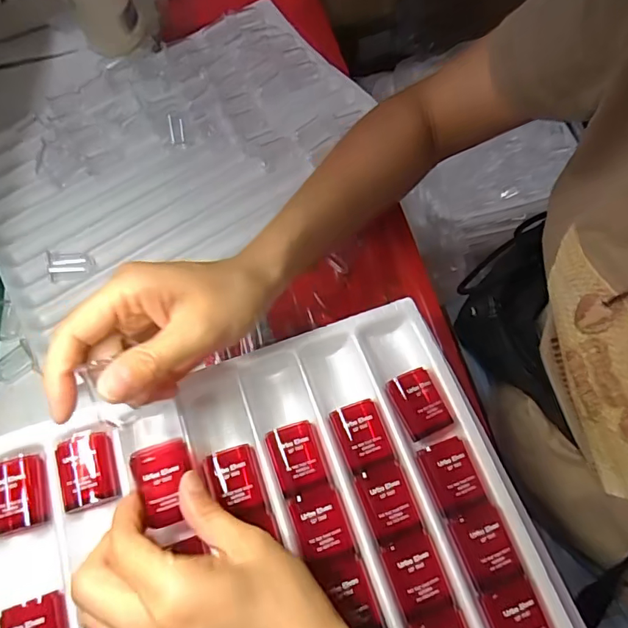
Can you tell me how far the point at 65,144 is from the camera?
48.9 cm

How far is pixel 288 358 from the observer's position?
0.33m

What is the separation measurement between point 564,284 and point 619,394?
7.4 centimetres

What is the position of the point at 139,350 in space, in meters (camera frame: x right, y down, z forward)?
(-0.082, 0.017, 0.229)

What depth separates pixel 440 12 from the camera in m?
1.06

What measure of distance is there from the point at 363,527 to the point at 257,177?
32.9 cm

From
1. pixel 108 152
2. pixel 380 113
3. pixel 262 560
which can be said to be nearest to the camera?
pixel 262 560

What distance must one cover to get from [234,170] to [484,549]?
38.5 centimetres

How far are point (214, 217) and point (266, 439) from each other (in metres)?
0.24

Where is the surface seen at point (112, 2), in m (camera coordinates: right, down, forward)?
(-0.225, -0.347, 0.543)

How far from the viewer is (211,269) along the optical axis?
10.12 inches

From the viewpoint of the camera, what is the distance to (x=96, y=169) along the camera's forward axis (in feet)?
1.59

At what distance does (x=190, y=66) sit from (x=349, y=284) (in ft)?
0.99

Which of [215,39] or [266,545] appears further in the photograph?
[215,39]

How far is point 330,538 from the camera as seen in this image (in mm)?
276

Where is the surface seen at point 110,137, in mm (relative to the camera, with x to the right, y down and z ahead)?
(-208, -180, 497)

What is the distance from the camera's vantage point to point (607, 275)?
26.9 centimetres

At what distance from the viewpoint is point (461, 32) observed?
1.08 metres

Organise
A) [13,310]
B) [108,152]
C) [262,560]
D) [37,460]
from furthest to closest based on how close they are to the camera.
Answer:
[108,152], [13,310], [37,460], [262,560]

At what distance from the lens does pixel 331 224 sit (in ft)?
1.04

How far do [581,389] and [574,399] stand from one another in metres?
0.02

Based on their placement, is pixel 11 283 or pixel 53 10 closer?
pixel 11 283

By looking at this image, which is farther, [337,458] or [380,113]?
[380,113]
